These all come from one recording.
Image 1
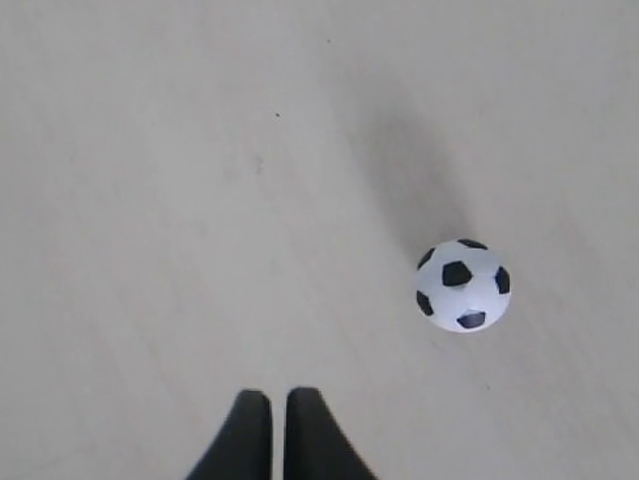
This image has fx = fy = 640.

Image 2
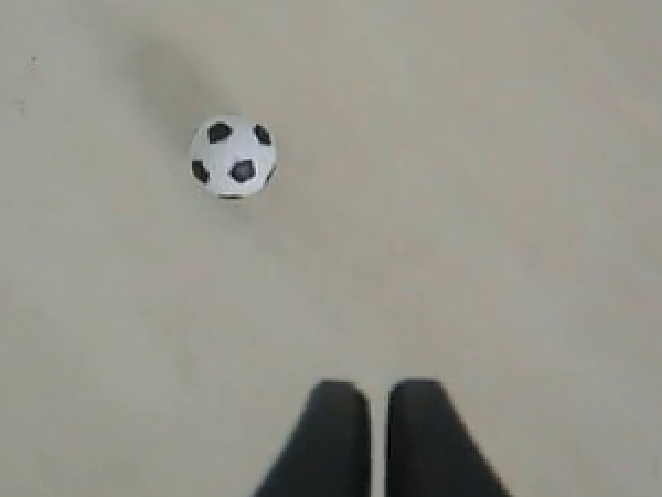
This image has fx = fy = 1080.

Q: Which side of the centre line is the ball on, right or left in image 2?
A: left
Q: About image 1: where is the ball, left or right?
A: right
